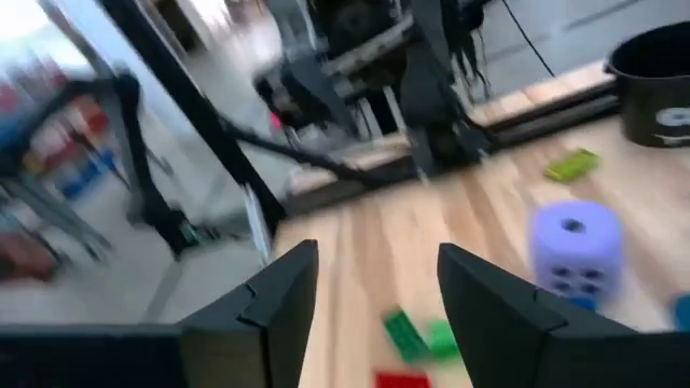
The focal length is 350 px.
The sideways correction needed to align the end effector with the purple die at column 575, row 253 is 0.213 m to the right.
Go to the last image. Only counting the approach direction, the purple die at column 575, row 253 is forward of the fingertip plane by 0.203 m.
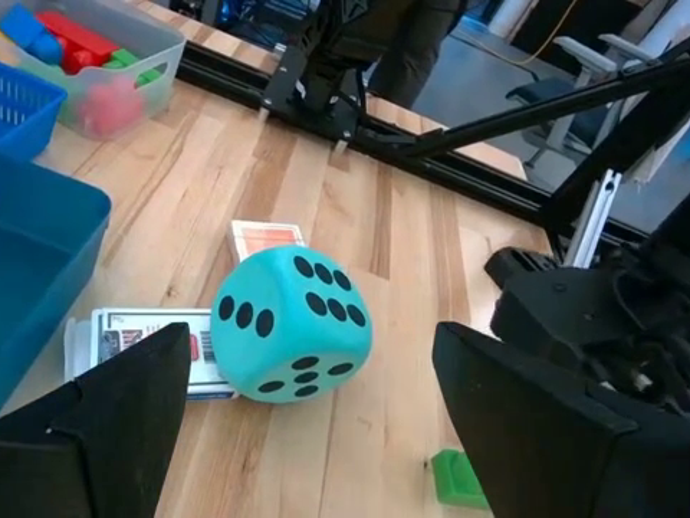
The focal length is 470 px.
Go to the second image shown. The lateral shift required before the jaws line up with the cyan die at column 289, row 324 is 0.004 m to the left.
